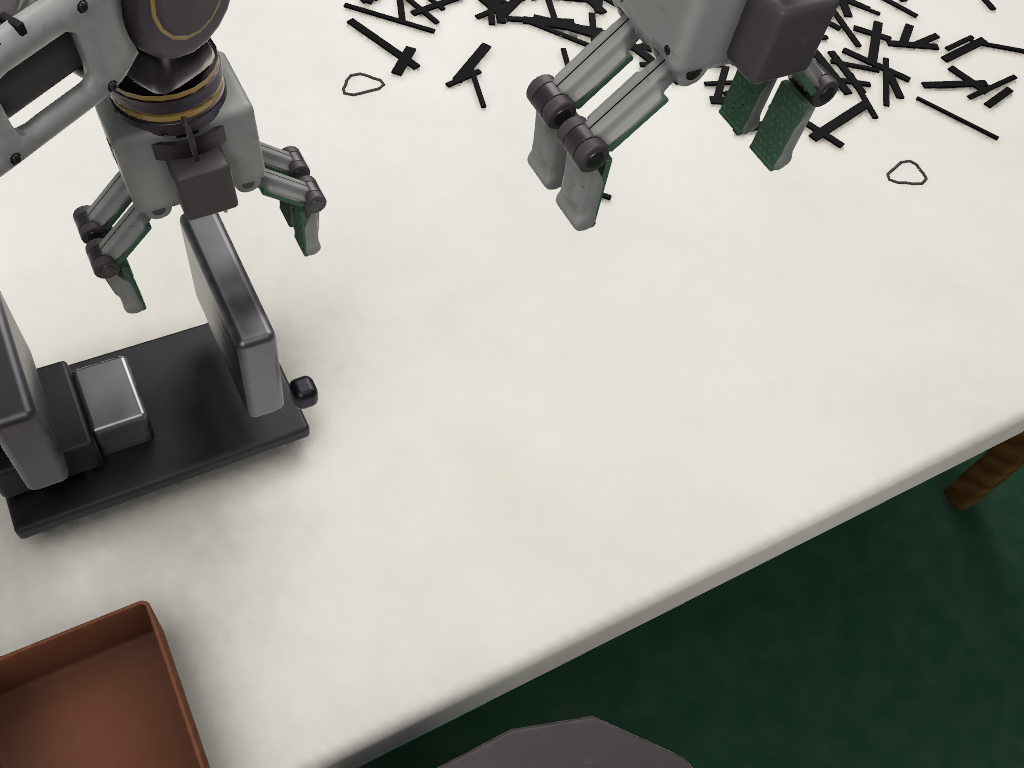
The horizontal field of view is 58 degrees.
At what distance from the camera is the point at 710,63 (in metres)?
0.401

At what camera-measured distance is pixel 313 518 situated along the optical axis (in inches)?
28.59

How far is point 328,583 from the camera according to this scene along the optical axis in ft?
2.294

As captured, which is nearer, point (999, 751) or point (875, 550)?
point (999, 751)

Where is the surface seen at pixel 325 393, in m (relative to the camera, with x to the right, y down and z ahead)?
(-0.158, 0.008, 0.789)

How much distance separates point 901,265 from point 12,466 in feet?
2.749

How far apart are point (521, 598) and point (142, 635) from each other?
274mm

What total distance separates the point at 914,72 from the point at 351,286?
2.548 ft

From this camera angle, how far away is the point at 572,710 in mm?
1416

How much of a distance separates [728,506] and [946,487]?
3.678 feet

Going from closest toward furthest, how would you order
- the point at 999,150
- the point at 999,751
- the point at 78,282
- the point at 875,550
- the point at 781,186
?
the point at 78,282 < the point at 781,186 < the point at 999,150 < the point at 999,751 < the point at 875,550

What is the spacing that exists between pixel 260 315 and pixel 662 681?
1.057m

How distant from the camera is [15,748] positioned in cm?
60.7

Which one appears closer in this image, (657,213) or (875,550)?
(657,213)

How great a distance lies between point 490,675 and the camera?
2.231 ft

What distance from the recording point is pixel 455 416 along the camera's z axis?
0.795 meters

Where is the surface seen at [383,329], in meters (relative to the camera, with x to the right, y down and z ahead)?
(-0.115, -0.049, 0.834)

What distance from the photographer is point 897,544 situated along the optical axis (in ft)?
5.428

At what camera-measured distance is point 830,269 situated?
0.953m

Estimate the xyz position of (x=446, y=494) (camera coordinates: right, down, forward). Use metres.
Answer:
(-0.053, 0.089, 0.753)

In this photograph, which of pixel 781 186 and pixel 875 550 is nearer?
pixel 781 186

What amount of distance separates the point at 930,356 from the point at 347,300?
562 millimetres

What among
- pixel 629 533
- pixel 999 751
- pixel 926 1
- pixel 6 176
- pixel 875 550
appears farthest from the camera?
pixel 875 550
